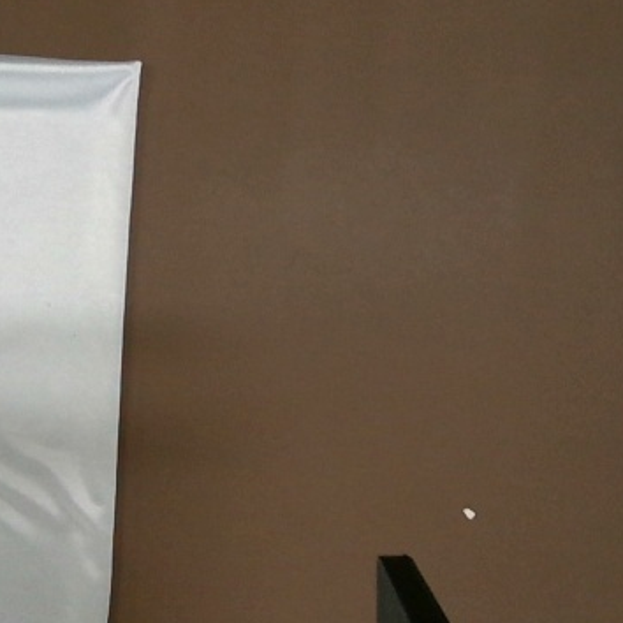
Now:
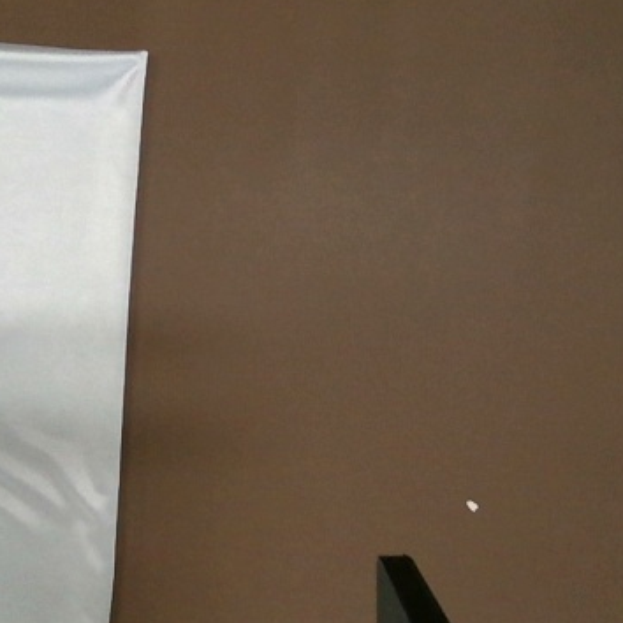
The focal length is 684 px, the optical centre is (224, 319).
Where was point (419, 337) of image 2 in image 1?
[414, 344]
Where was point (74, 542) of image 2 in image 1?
[71, 552]
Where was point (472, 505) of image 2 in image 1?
[469, 512]
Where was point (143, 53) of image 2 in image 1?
[137, 64]
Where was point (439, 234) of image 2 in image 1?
[433, 242]
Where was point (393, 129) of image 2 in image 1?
[386, 137]
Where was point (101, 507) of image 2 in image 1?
[97, 517]
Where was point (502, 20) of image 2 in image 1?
[494, 28]
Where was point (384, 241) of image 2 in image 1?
[378, 249]
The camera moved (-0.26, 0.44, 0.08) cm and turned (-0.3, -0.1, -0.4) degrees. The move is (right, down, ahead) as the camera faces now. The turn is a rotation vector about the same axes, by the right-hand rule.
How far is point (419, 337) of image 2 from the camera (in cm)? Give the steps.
Same point in image 1: (414, 344)
Lens distortion: small
Without the rotation = (414, 344) rotated by (0.3, 0.1, 0.4) degrees = (415, 342)
Parallax in y = 342 - 337 = 5 px, too small to triangulate
Estimated depth ≈ 56.2 cm
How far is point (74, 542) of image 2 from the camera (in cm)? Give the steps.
Same point in image 1: (71, 552)
Lens distortion: small
Without the rotation = (71, 552) rotated by (0.3, 0.1, 0.4) degrees = (71, 547)
Parallax in y = 547 - 542 = 5 px, too small to triangulate
Estimated depth ≈ 55.9 cm
